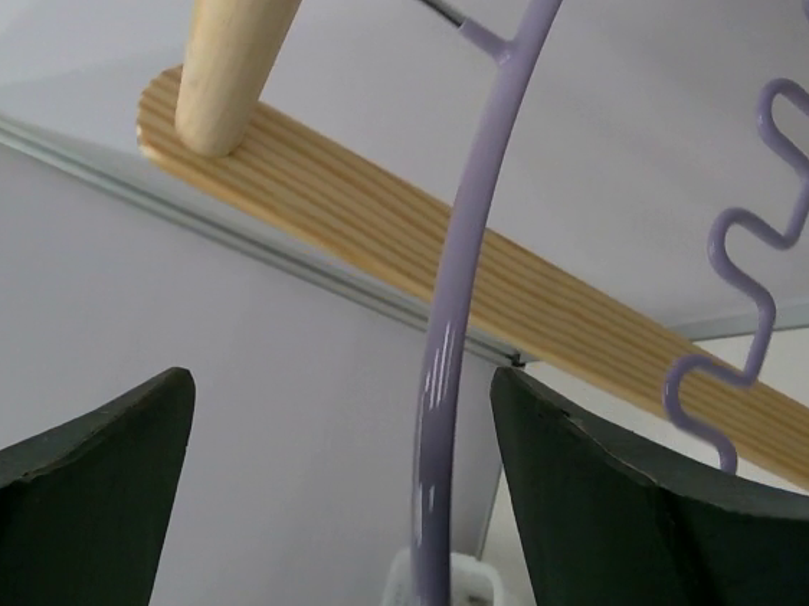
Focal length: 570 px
the wooden rod at pixel [233, 38] forward separation from the gripper tips along the gripper's pointing direction: 7.5 centimeters.
required lateral move for the wooden rod at pixel [233, 38]: Left.
